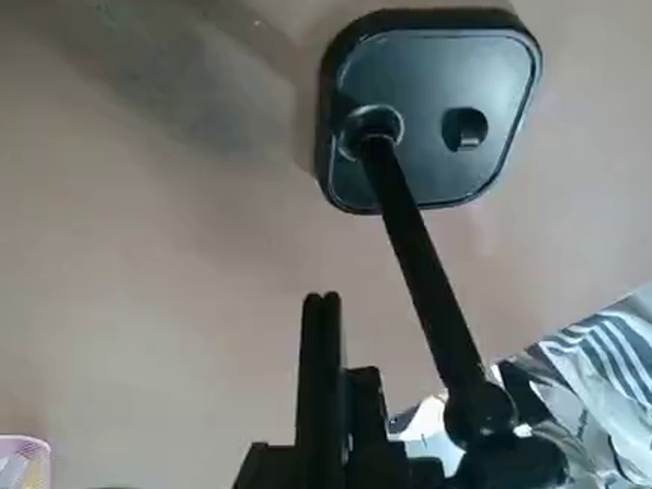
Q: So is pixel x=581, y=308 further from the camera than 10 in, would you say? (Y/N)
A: Y.
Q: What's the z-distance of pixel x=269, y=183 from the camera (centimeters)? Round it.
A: ~36 cm.
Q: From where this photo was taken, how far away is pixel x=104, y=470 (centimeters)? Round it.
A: ~61 cm.
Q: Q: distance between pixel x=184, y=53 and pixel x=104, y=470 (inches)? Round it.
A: ~19 in.
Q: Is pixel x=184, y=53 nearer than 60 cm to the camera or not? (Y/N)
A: Y.
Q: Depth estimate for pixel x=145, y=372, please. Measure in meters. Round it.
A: ~0.49 m.
